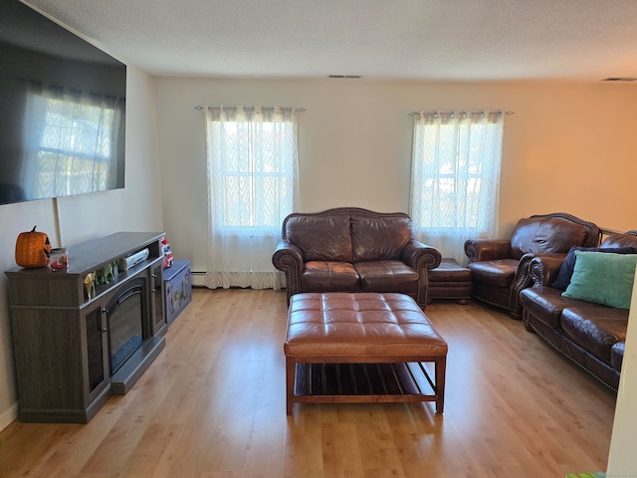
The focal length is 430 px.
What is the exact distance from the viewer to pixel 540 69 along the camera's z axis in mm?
4129

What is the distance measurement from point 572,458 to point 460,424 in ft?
1.78

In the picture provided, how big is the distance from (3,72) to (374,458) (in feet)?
8.57

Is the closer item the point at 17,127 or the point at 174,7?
the point at 17,127

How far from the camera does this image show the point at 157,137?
4.86 meters

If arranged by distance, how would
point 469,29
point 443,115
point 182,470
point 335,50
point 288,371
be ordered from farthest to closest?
point 443,115, point 335,50, point 469,29, point 288,371, point 182,470

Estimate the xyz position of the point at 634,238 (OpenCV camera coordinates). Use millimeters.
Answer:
(2603, -4, 3541)

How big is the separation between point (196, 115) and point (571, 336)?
4193 mm

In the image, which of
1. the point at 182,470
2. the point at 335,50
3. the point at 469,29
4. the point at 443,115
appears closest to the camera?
the point at 182,470

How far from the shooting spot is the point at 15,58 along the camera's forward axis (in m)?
2.17

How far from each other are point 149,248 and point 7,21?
1.77 m

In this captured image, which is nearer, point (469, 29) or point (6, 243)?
point (6, 243)

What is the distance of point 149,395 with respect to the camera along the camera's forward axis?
269 centimetres

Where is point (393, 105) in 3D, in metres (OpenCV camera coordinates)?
(0.86, -1.53, 4.90)

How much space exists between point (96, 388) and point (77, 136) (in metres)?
1.56

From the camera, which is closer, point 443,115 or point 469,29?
point 469,29

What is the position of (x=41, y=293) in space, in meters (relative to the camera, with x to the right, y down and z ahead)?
(-1.48, 0.29, 2.29)

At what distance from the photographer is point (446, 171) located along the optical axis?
195 inches

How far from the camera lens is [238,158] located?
4.84 meters

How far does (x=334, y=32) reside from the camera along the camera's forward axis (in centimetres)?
306

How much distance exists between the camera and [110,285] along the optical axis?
2666mm

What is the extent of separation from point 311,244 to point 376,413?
241 cm

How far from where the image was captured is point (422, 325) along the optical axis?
2682 mm
